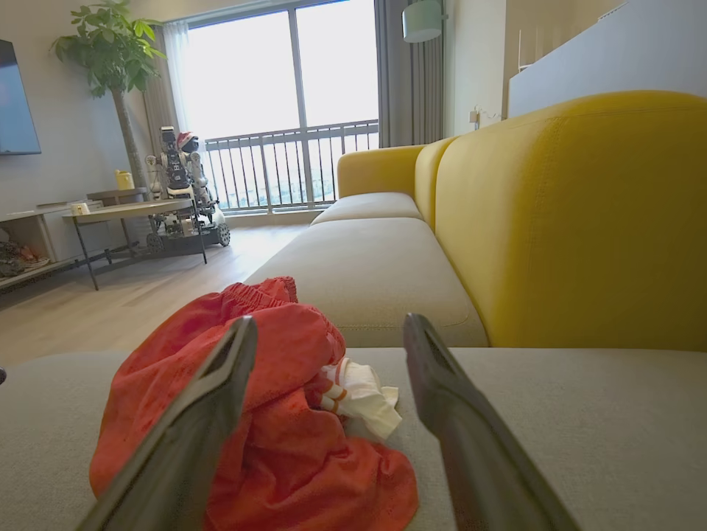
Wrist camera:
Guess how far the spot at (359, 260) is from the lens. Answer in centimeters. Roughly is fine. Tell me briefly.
Relative to the camera, the spot at (359, 260) sits at a depth of 99 centimeters.
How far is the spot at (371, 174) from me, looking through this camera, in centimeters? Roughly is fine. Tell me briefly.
Along the camera's viewing axis, the spot at (371, 174) is 263 centimeters out.
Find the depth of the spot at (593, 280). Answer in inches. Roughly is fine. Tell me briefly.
The camera sees the spot at (593, 280) at a depth of 20 inches.
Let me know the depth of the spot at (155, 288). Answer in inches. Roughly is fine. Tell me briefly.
From the viewpoint of this photo, the spot at (155, 288) is 81 inches away.
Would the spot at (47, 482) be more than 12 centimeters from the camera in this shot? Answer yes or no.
yes
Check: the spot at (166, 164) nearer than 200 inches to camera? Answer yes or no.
yes
